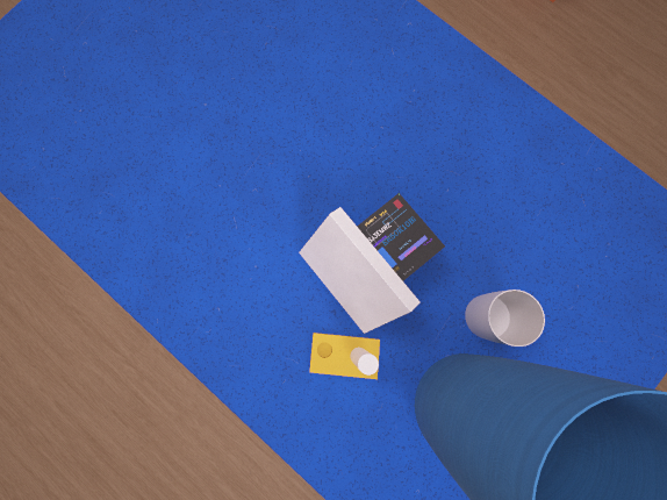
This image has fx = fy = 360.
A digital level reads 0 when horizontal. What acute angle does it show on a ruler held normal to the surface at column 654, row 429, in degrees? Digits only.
0

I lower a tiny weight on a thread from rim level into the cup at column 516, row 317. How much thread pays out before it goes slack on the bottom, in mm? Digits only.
60

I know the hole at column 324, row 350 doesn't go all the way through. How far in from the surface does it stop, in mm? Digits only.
7

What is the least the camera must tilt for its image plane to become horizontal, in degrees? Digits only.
10

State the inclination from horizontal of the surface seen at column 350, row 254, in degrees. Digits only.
64

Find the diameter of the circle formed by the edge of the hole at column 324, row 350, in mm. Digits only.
18

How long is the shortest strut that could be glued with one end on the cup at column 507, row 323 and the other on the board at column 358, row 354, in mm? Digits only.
108

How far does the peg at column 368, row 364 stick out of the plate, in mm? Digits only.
64

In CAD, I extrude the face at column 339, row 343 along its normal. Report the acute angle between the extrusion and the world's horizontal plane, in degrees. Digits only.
90

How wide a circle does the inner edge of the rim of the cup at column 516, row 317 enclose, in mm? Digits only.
57

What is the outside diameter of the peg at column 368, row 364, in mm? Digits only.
21

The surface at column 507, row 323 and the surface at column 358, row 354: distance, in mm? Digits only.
196

